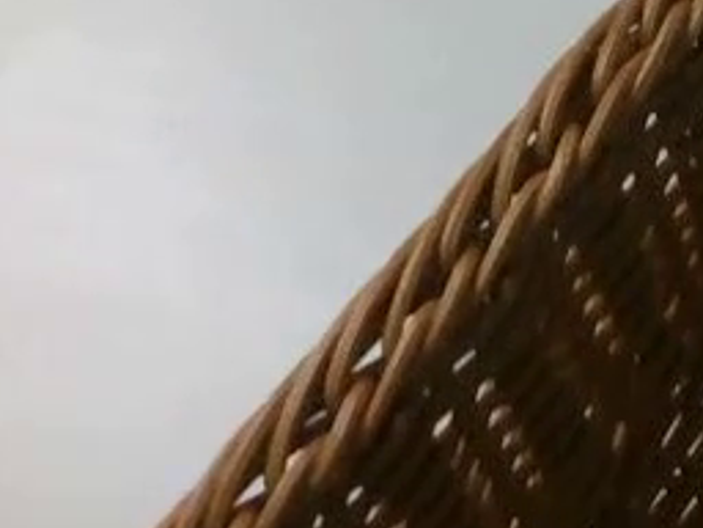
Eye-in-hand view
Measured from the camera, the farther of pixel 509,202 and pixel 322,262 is pixel 322,262.
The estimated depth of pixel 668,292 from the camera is 29.4 cm.
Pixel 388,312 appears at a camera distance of 24.9 cm.
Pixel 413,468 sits 25.6 cm from the camera.
